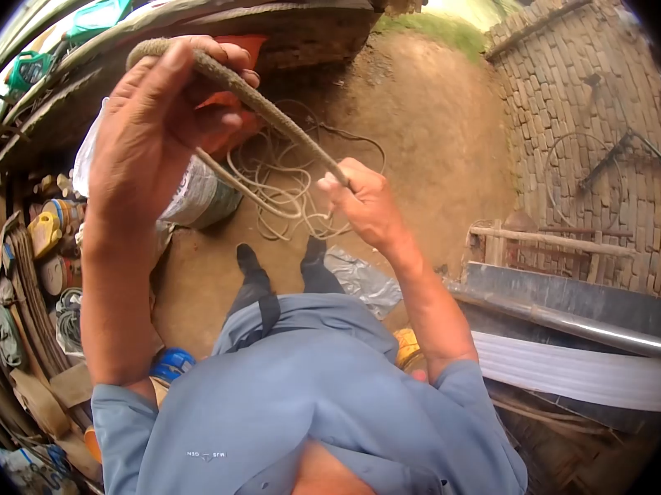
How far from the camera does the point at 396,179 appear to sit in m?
1.410

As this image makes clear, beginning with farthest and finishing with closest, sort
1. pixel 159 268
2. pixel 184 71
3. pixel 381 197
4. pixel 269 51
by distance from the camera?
1. pixel 159 268
2. pixel 269 51
3. pixel 381 197
4. pixel 184 71

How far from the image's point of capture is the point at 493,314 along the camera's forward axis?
1322mm

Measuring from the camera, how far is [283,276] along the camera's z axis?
4.434 feet

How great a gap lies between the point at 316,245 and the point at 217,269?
0.557 m

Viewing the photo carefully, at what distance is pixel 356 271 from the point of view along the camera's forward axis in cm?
148.0

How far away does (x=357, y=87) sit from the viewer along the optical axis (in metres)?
1.225

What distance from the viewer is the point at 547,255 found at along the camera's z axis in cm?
135.5

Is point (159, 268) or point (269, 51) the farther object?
point (159, 268)

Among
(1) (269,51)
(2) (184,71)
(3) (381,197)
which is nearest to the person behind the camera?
(2) (184,71)

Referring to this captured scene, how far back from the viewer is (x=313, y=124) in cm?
117.2

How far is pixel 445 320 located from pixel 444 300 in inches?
1.15

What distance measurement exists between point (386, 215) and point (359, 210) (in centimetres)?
3.4

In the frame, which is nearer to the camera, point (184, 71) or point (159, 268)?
point (184, 71)

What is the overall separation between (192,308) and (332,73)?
1522 mm

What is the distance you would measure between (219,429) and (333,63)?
1512 mm

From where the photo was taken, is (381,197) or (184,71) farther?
(381,197)

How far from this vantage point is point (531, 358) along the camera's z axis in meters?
1.019

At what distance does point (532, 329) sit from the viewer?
3.677 feet

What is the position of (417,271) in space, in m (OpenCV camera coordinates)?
(0.116, 0.032, 0.323)

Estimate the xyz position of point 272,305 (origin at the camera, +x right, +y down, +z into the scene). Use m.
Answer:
(-0.089, 0.090, 0.379)

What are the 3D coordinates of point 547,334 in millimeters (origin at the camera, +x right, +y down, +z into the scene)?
(1275, 501, 1007)

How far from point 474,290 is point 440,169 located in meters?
0.782
